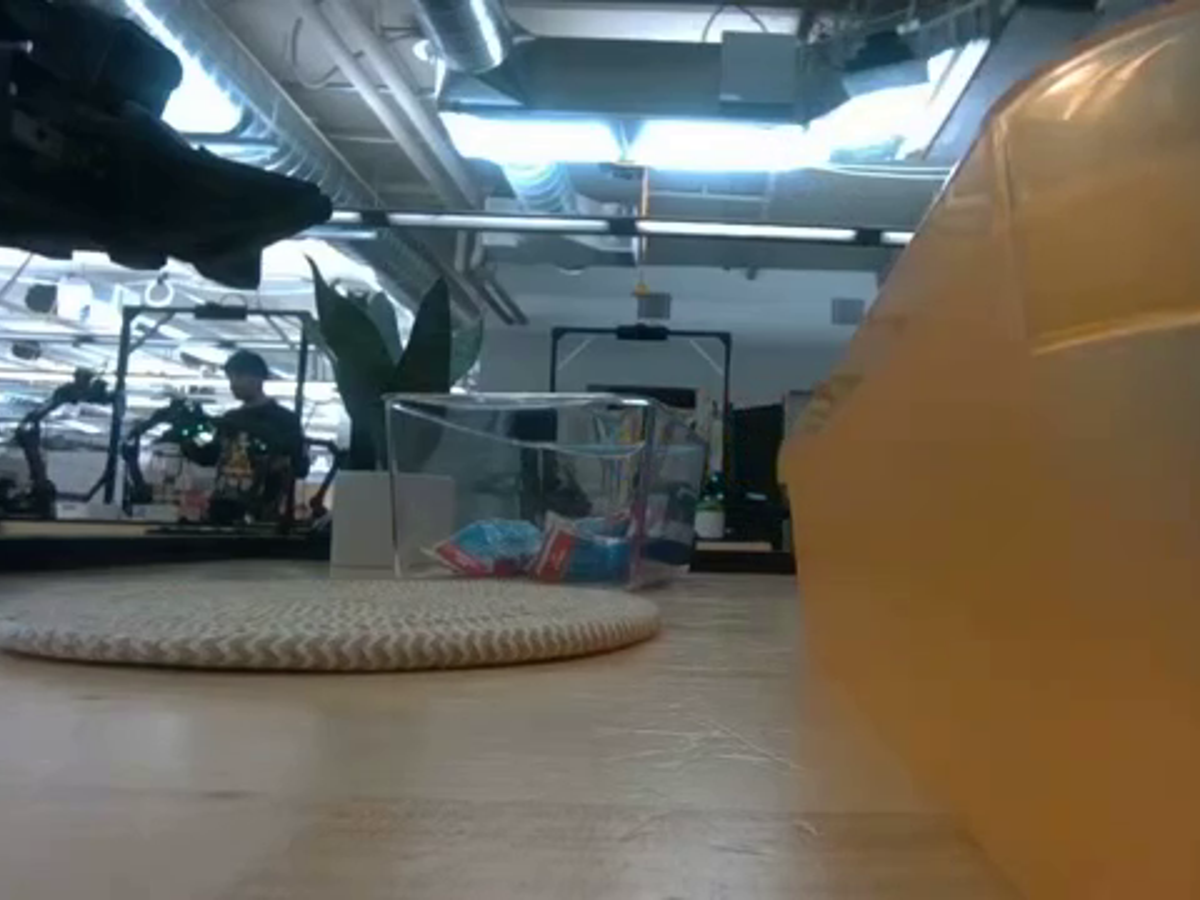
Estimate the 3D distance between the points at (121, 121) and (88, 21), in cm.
6.0
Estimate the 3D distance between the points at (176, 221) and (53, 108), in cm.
7.0
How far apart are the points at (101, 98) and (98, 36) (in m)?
0.03
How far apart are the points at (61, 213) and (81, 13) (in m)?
0.11
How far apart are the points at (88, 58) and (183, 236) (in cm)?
8.7
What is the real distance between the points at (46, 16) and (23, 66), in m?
0.09
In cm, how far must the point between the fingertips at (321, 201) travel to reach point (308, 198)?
1.0
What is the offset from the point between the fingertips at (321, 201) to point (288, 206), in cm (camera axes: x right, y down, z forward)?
-0.9, 0.6, -1.2
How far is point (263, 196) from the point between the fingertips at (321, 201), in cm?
2.5
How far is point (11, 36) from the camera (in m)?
0.40
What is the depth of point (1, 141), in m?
0.30
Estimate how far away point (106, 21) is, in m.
0.37
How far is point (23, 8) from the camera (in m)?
0.40
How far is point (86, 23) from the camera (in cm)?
36.6
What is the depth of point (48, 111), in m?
0.36
